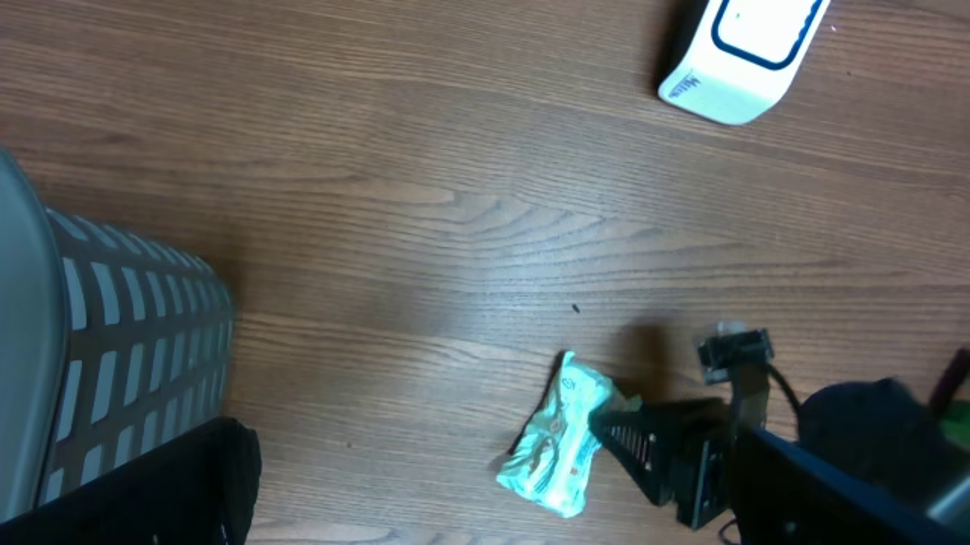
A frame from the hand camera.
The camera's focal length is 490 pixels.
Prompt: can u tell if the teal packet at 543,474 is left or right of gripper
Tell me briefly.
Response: The answer is right.

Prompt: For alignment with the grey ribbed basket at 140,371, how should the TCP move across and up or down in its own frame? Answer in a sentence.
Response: Move the gripper 15.3 centimetres to the left and 6.1 centimetres down.

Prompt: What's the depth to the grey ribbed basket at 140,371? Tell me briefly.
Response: Approximately 21.5 centimetres.

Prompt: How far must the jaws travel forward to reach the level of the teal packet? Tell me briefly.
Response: Estimated 20.6 centimetres.

